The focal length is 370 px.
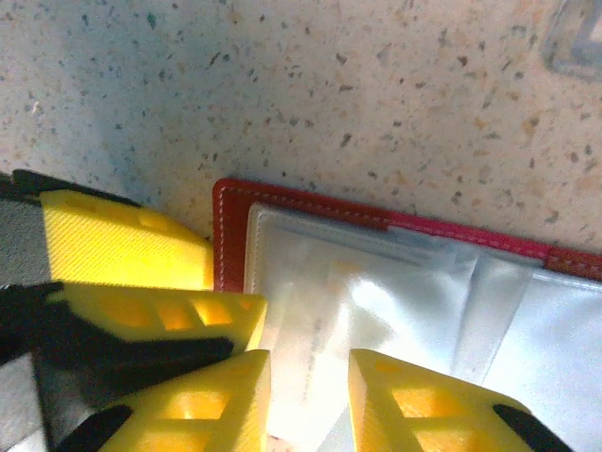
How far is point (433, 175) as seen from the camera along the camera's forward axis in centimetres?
10.3

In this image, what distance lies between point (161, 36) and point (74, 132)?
2.28 inches

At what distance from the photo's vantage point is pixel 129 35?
121 mm

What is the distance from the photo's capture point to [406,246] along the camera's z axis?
0.106 m

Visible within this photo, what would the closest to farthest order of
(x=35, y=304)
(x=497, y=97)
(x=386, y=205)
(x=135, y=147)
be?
(x=35, y=304), (x=497, y=97), (x=386, y=205), (x=135, y=147)

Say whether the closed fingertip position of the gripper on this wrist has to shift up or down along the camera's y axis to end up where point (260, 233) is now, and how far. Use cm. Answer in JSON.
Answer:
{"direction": "up", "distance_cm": 3.4}

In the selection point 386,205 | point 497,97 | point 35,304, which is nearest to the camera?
point 35,304

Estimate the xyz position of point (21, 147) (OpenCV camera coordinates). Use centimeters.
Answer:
(-12.3, -3.6, 15.9)

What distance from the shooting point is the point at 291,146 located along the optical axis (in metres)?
0.115

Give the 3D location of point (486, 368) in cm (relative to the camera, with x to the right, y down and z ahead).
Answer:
(5.5, 4.2, 11.0)

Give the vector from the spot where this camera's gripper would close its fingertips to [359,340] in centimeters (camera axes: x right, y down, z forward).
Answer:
(1.7, 0.1, 2.4)

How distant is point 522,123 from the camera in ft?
0.299

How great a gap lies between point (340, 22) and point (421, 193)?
52 mm

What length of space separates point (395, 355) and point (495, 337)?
0.096ft

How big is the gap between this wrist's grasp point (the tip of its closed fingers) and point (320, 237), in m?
0.038

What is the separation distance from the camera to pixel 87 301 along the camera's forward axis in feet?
0.251

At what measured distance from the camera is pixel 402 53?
0.095 metres

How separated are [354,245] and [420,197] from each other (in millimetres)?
24

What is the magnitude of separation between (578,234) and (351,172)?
0.062 meters

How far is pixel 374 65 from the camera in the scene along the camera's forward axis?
0.098m

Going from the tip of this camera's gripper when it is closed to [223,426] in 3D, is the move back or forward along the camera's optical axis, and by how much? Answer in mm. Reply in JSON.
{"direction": "back", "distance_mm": 35}

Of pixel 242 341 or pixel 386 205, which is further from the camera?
pixel 386 205

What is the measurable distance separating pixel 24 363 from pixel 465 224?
10.5 centimetres

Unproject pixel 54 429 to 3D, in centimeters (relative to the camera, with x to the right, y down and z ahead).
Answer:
(-4.6, 3.7, 6.8)

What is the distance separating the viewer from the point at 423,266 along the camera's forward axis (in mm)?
106

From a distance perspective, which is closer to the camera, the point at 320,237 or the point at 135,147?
the point at 320,237

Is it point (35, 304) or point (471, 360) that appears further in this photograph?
point (471, 360)
